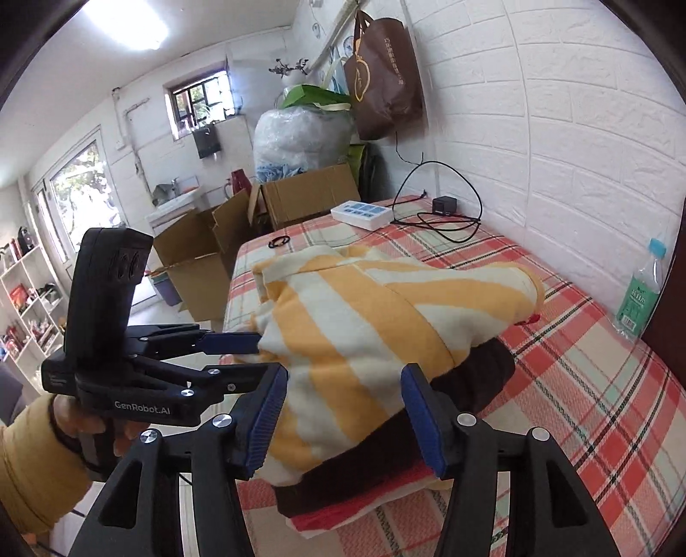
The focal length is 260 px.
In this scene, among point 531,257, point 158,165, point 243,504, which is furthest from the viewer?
point 158,165

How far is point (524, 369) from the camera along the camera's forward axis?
236 mm

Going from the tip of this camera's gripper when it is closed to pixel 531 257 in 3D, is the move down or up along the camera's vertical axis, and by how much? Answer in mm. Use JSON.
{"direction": "up", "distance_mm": 115}

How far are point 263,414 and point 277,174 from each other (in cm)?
98.4

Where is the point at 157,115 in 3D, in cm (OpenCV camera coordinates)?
(-143.6, -142.4, 129.2)

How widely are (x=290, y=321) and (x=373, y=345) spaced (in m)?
0.047

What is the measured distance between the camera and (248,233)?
1.104 meters

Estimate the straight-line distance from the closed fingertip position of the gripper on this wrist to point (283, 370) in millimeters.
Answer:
32

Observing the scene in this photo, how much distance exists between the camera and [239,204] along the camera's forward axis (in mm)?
1100

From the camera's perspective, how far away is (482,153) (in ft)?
1.566

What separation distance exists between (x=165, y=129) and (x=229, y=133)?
557 mm

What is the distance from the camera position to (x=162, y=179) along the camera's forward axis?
1570mm

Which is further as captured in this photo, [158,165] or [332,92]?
[158,165]

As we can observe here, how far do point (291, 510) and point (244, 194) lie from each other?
1305 millimetres

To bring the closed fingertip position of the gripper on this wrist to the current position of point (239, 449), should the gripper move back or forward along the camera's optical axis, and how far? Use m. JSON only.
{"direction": "back", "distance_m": 0.063}

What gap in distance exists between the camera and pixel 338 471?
0.470ft

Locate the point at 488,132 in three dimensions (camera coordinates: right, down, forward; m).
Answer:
(0.319, -0.363, 0.427)

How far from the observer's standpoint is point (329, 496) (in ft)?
0.460

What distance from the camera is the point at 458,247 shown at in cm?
47.7

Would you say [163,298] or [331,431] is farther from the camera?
[163,298]

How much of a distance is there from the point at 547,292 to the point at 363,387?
368mm

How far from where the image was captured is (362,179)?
39.12 inches

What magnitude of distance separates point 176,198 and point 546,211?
215.5 cm

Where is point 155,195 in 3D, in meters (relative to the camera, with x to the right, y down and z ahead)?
(-1.472, -0.813, 1.588)

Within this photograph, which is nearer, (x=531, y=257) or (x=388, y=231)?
(x=531, y=257)

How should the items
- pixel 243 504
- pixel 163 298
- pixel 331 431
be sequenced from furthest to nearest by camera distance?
pixel 163 298 → pixel 243 504 → pixel 331 431

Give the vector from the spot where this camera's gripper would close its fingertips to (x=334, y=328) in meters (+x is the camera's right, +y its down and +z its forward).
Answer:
(-0.005, -0.021, 0.008)
